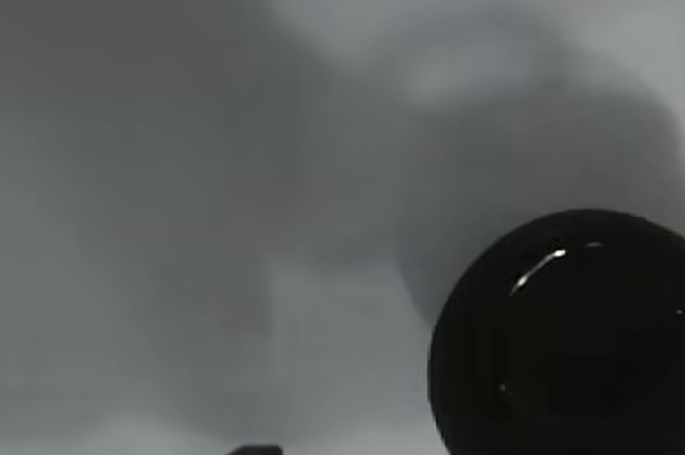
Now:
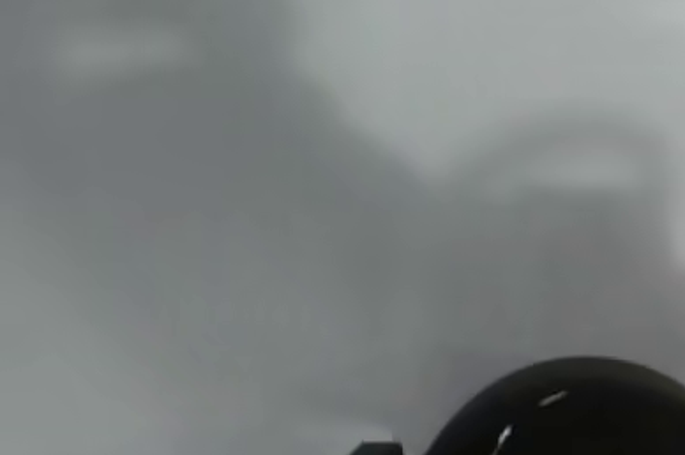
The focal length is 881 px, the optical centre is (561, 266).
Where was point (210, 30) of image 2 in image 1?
out of view
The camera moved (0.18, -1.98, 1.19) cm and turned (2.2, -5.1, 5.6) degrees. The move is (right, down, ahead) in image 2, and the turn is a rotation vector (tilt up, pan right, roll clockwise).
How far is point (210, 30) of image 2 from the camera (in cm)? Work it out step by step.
Same point in image 1: out of view, so can't triangulate
Depth by eye ≈ 13.2 cm
